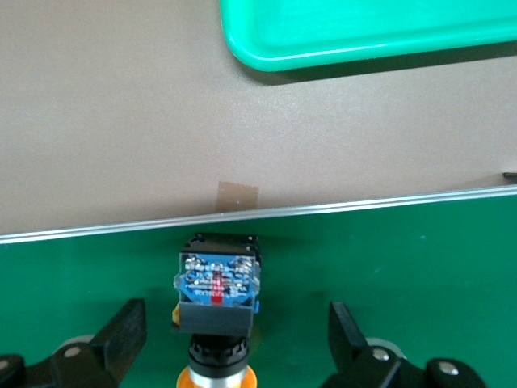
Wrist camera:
1. How far in front of the tool tip does the green tray at (x=273, y=35) sit along the approach axis, ignoring sideways offset? Tell me briefly.
Around 2.7 in to go.
2. Do the fingers need to come up or go down in the wrist cam's view to aim at the green tray at (x=273, y=35)? Answer in a sentence.
That's a move up.
3. Tell me which way, left or right, the TCP should go for the green tray at (x=273, y=35). Tell me briefly.
Right, I think.
